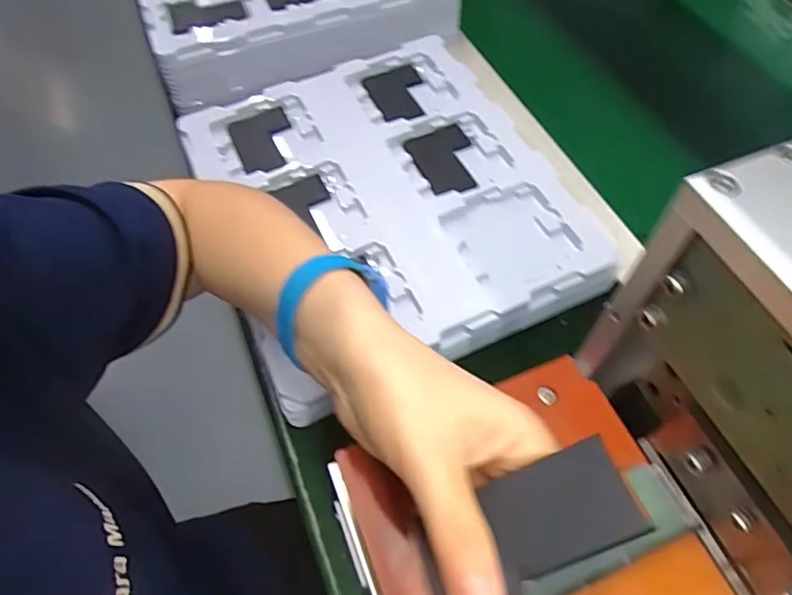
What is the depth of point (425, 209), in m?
0.453
